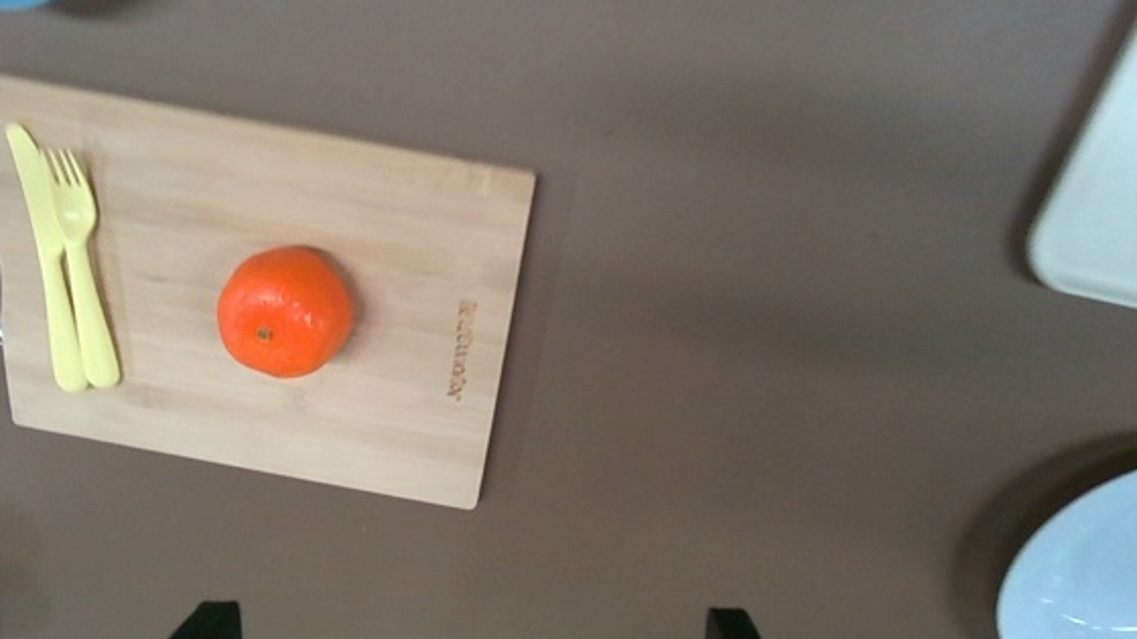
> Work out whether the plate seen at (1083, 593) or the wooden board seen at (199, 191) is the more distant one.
The plate is deeper.
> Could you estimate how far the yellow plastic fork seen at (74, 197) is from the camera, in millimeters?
That's 465 mm.
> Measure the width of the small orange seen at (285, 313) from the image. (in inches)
Probably around 3.0 in.
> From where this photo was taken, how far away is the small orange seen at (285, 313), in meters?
Close to 0.436 m.
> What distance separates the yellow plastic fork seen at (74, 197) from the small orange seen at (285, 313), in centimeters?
roughly 15.5 cm
